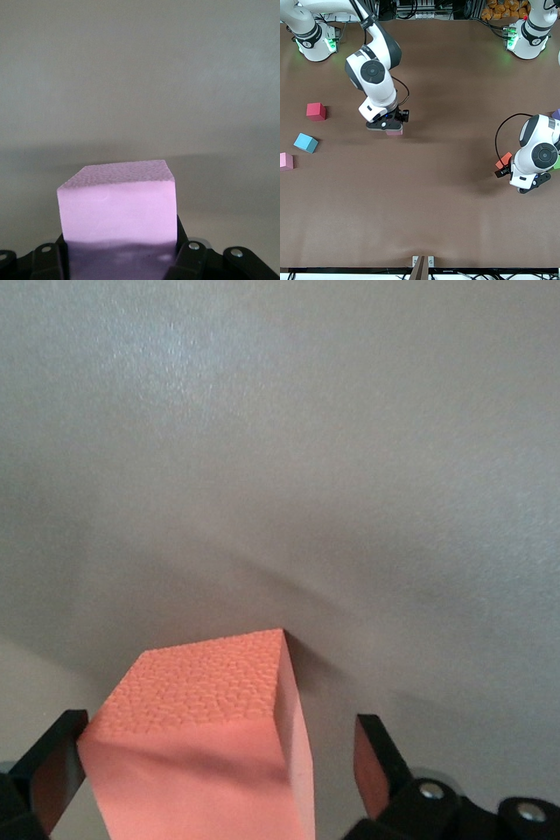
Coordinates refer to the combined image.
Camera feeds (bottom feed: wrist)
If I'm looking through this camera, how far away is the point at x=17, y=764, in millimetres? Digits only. 111
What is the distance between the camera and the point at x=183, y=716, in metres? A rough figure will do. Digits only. 0.13
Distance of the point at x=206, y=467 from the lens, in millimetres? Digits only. 165
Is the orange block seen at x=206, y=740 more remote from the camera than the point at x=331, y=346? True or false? False
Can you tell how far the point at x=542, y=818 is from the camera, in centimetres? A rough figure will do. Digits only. 10
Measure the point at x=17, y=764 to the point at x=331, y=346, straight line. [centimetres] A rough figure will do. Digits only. 16
